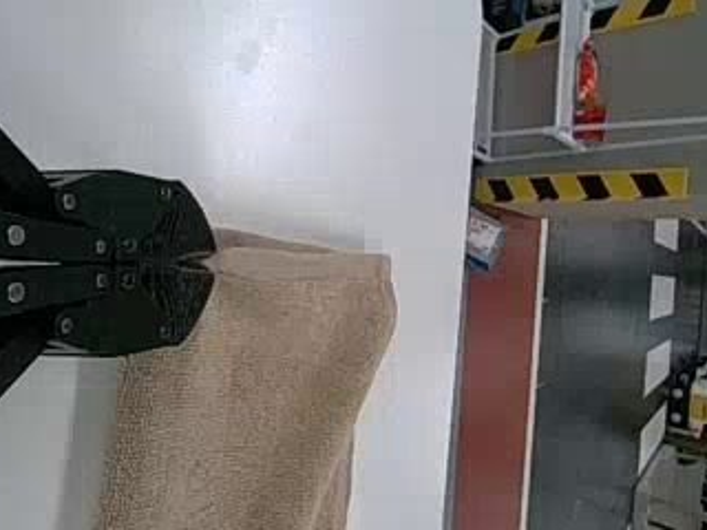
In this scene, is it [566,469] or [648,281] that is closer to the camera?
[566,469]

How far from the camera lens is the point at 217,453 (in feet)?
0.798

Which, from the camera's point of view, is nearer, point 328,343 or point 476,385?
point 328,343

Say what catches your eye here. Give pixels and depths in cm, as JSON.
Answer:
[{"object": "towel", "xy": [246, 398], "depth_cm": 25.3}]

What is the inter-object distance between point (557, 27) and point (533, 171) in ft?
1.873

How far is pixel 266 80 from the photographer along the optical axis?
0.260 meters

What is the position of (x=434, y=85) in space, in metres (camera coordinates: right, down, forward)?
(0.064, -0.142, 0.372)

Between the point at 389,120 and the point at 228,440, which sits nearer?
the point at 228,440

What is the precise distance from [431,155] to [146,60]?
0.226 metres

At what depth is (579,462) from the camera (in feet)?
11.873

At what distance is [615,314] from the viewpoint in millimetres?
4228

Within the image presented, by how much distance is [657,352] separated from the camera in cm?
598.0

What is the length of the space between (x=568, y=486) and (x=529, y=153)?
272.8cm

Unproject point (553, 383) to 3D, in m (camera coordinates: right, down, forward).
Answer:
(1.309, 0.773, 3.070)

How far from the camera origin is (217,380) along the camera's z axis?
0.240 metres

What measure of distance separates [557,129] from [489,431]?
155.1 cm

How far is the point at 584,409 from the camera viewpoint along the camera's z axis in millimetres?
3616

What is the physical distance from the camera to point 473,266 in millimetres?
1985
